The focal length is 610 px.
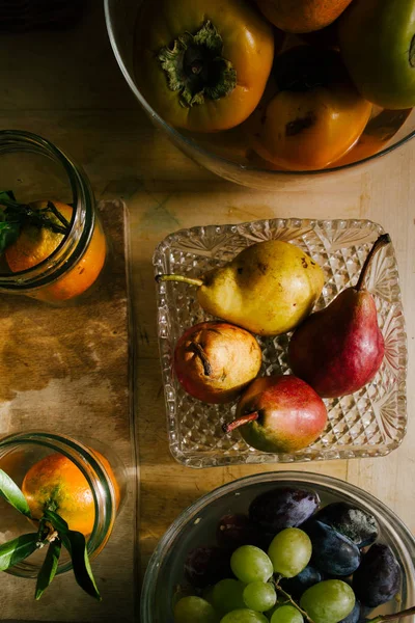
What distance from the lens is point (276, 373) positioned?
0.66m

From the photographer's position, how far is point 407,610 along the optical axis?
509 mm

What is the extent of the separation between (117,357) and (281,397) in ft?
0.70

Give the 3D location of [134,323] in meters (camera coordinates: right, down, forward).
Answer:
(-0.08, 0.01, 0.70)

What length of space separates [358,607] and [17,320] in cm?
46

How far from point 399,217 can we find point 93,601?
547 millimetres

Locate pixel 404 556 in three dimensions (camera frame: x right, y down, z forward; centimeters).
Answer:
(19, 23, 58)

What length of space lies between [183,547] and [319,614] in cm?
15

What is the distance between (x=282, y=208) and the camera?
703 millimetres

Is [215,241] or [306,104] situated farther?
[215,241]

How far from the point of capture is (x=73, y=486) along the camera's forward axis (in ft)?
1.90

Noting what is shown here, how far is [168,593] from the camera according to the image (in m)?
0.60

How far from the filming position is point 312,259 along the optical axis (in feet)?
2.20

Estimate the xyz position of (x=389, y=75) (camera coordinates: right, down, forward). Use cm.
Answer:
(15, -19, 50)

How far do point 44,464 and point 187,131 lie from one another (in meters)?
0.35

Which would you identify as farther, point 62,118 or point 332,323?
point 62,118

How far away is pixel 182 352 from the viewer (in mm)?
570

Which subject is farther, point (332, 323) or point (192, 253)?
point (192, 253)

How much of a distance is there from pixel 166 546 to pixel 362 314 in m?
0.30

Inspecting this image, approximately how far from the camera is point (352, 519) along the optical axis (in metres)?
0.56

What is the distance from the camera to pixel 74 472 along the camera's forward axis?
23.1 inches
